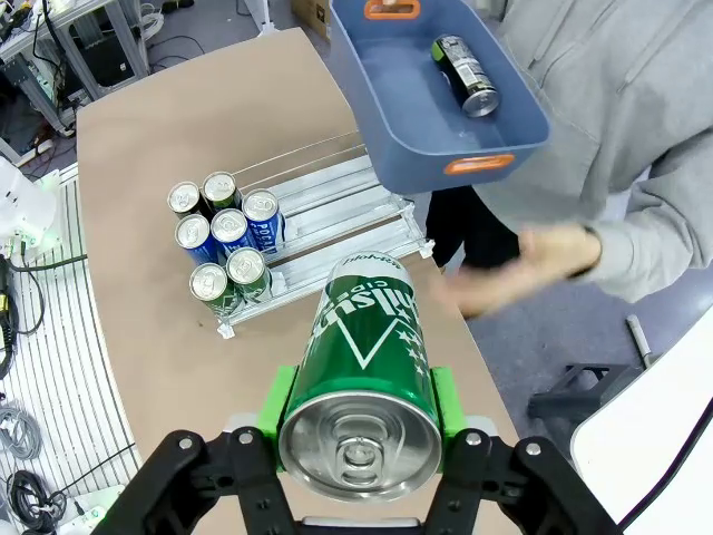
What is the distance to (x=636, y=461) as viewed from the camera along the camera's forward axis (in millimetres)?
597

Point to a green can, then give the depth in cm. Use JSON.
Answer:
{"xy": [359, 336], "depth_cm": 12.2}

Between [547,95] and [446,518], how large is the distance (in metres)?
0.536

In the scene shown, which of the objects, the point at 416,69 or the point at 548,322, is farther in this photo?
the point at 548,322

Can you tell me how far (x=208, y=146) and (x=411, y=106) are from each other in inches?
17.46

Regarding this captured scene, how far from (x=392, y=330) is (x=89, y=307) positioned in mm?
862

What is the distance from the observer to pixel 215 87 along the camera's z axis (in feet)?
2.564

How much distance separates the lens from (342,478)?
105mm

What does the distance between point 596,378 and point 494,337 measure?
1.758ft

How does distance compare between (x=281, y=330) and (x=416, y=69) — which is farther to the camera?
(x=281, y=330)

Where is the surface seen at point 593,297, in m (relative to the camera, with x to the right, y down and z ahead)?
(1.120, 0.091, 1.653)

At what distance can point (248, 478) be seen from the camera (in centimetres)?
8.5

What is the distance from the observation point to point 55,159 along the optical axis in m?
1.642

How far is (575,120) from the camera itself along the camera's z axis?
0.438m

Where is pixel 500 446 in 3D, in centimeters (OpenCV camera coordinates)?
(4.0, 4.6, 9.8)

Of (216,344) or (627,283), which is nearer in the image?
(627,283)

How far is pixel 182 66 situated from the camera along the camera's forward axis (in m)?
0.800

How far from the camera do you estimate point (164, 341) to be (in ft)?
2.021
